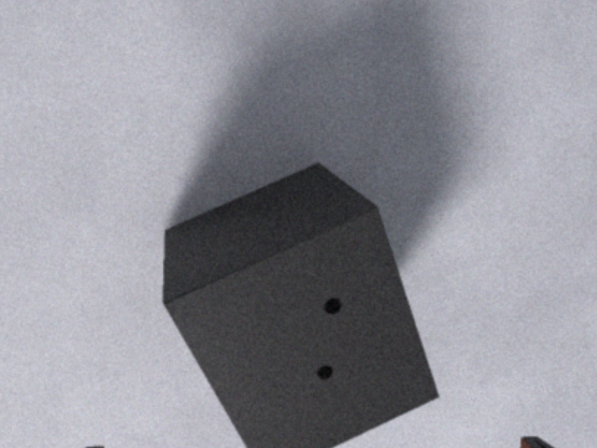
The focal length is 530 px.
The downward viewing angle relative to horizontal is 69°.
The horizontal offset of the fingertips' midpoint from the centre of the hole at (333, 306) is 2.6 cm.
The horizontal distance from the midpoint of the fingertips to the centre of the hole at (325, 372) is 1.1 cm.
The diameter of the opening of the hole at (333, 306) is 0.5 cm.
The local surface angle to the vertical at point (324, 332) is 90°.
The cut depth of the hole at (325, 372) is 0.4 cm.
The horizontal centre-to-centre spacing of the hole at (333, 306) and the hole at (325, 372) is 2.0 cm.
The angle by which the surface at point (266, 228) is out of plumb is 0°.
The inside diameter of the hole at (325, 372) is 0.5 cm.
